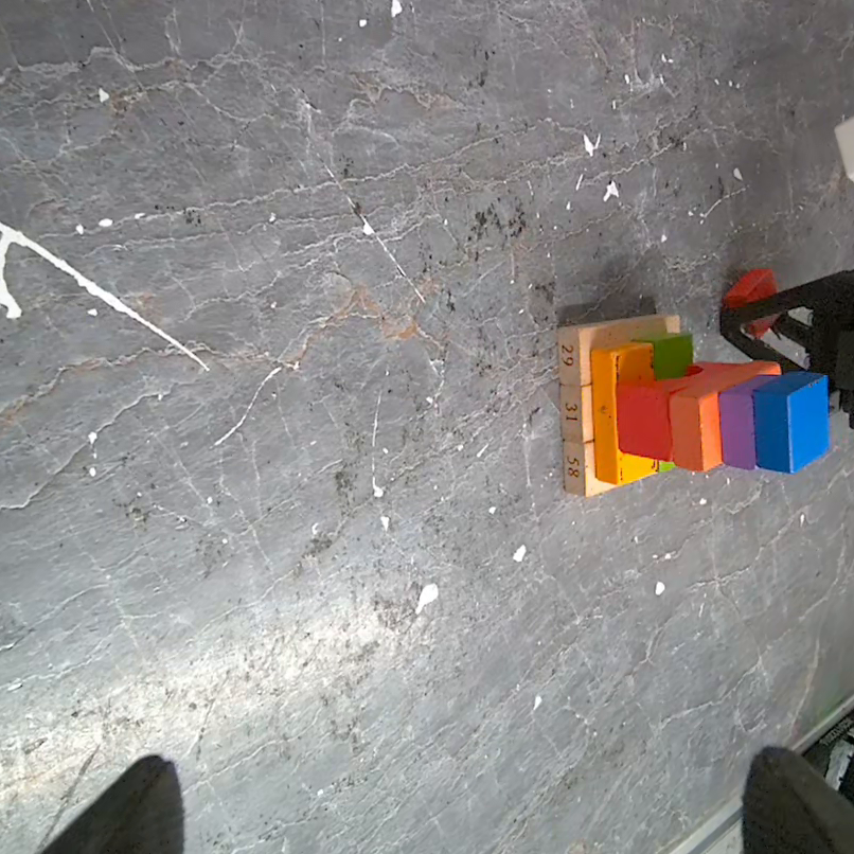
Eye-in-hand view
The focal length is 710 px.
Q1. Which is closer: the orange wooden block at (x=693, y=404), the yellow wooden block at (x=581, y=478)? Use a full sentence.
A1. Of the orange wooden block at (x=693, y=404) and the yellow wooden block at (x=581, y=478), the camera is closer to the orange wooden block.

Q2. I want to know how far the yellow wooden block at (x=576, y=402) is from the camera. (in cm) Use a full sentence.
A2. The distance between the lens and the yellow wooden block at (x=576, y=402) is 32.8 centimeters.

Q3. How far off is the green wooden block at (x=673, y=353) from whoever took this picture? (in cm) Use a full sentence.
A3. The range from the camera to the green wooden block at (x=673, y=353) is 33.9 centimeters.

